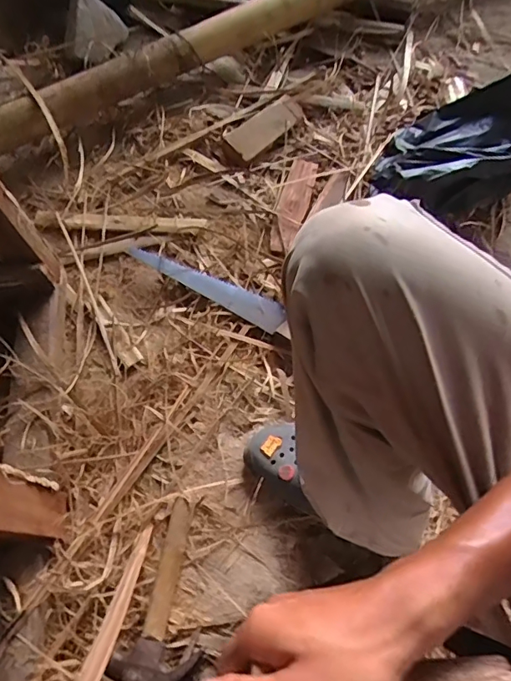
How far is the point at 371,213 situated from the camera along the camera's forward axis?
34.8cm

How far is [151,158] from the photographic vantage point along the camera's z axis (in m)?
0.911

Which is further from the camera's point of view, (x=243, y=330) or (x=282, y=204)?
(x=282, y=204)

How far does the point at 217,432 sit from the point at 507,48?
1110 millimetres

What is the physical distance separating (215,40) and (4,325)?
31.14 inches

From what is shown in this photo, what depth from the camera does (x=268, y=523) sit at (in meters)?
0.688

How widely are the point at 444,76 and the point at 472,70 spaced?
0.308 feet

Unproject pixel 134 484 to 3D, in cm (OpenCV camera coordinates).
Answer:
(-17.1, 20.2, 69.2)

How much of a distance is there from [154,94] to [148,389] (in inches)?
24.99

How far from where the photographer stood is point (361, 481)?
0.541 meters

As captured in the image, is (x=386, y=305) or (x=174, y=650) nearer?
(x=386, y=305)

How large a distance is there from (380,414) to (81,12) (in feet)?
3.412

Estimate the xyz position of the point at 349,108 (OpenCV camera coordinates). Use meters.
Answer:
(0.191, -0.472, 1.004)

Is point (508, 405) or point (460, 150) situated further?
point (460, 150)

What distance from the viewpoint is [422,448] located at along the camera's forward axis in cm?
36.2

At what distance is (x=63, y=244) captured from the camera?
34.17 inches

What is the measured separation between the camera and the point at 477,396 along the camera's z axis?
0.346 meters

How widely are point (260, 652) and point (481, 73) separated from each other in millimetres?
1225

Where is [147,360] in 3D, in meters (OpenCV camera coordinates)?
(-0.169, 0.032, 0.772)

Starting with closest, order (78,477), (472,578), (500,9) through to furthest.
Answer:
(472,578)
(78,477)
(500,9)

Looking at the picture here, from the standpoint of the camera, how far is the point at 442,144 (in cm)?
91.5

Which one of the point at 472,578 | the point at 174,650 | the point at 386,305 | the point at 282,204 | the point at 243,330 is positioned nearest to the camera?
the point at 472,578

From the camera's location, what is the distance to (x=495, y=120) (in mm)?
902
